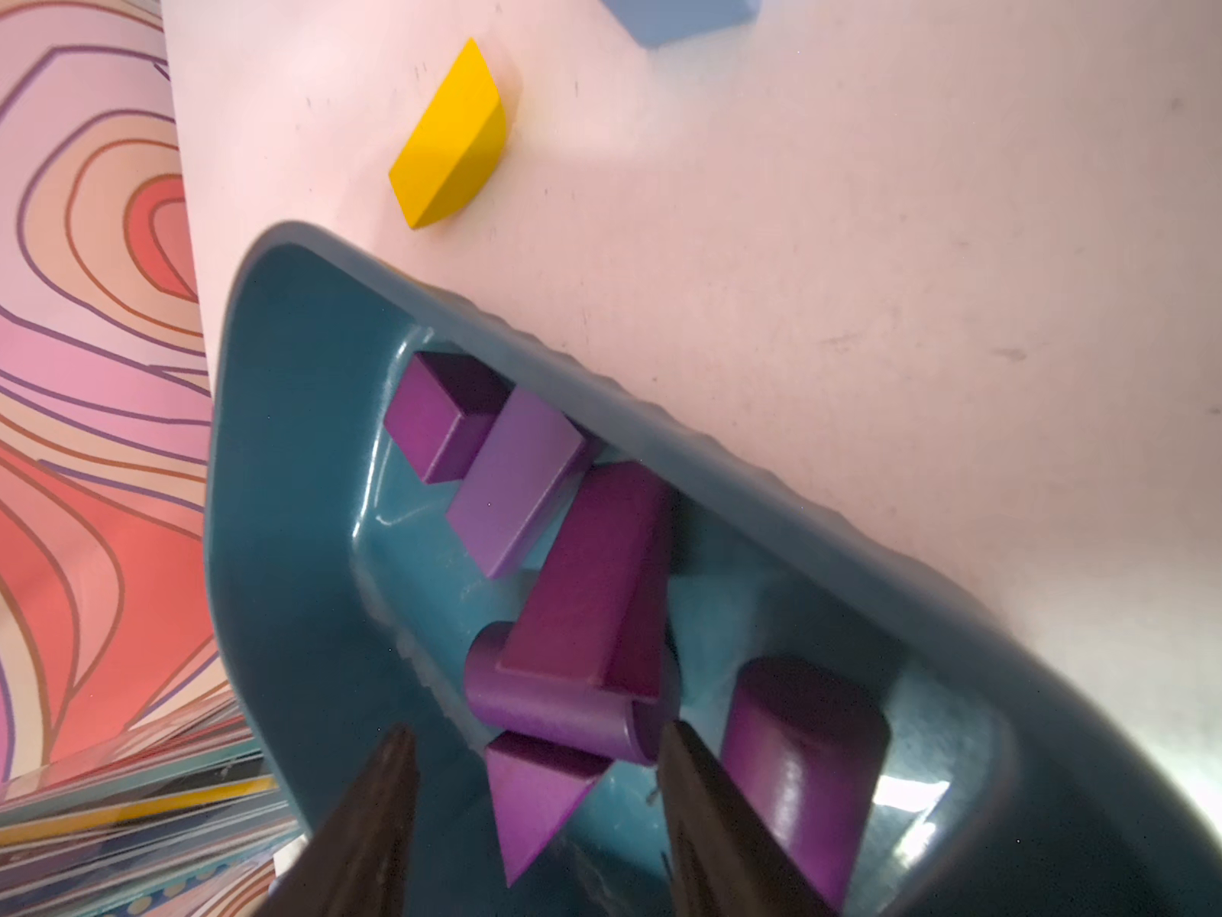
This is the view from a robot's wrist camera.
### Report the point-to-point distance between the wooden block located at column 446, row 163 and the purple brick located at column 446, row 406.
Close to 7.9 centimeters.

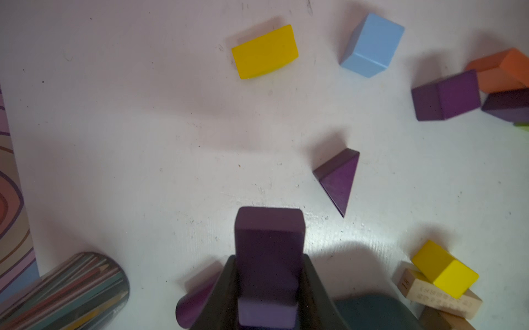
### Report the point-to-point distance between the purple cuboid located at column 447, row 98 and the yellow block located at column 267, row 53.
Close to 14.7 centimeters.

